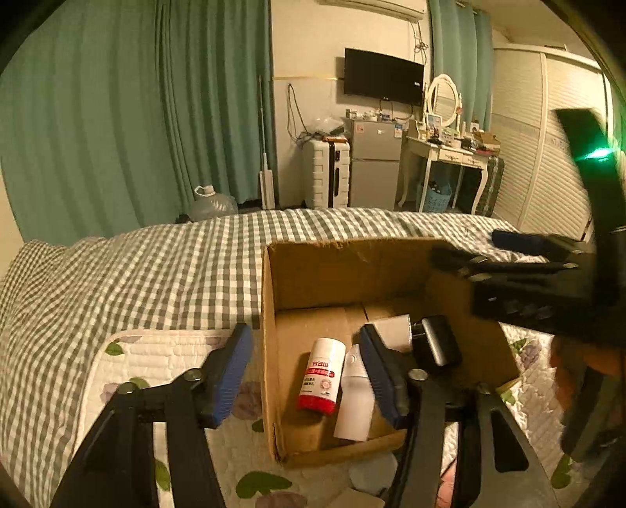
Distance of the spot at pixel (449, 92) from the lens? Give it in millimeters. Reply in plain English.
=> The spot at pixel (449, 92) lies at roughly 1427 mm from the camera.
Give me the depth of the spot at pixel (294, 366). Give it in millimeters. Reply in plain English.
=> The spot at pixel (294, 366) appears at a camera distance of 246 mm.
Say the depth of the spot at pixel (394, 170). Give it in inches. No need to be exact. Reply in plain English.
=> From the lens, the spot at pixel (394, 170) is about 65 in away.
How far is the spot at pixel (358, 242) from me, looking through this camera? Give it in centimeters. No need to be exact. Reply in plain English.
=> In camera coordinates, the spot at pixel (358, 242) has a depth of 23 cm.
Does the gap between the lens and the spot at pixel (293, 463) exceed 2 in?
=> yes
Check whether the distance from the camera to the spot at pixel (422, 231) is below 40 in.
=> yes
